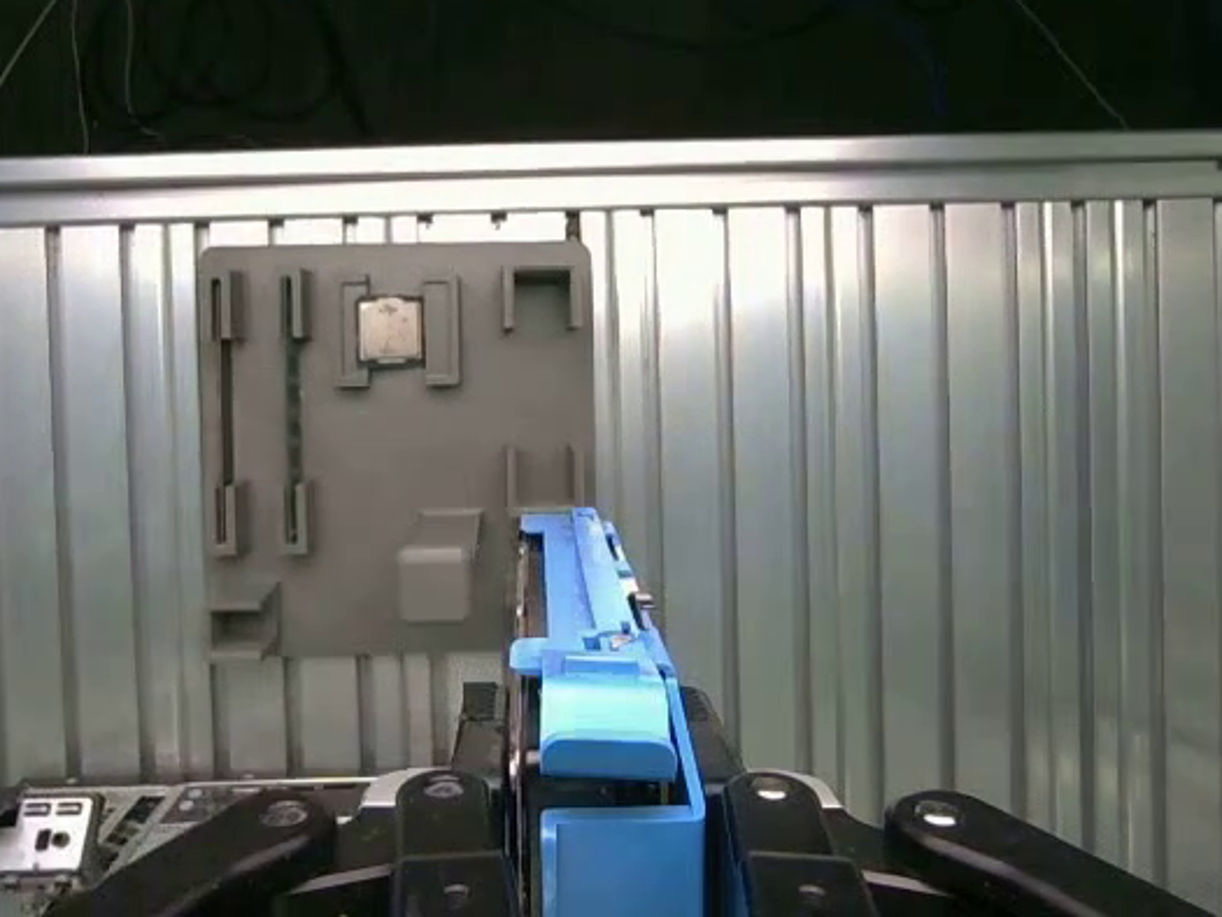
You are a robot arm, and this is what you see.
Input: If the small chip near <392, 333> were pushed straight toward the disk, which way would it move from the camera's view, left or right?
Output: Right.
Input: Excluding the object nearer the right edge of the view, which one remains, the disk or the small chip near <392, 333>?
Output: The small chip.
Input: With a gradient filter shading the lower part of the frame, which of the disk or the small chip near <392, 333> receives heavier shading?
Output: The disk.
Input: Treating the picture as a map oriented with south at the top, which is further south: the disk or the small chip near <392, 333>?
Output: The small chip.
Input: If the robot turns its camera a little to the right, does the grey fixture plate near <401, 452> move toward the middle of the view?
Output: No.
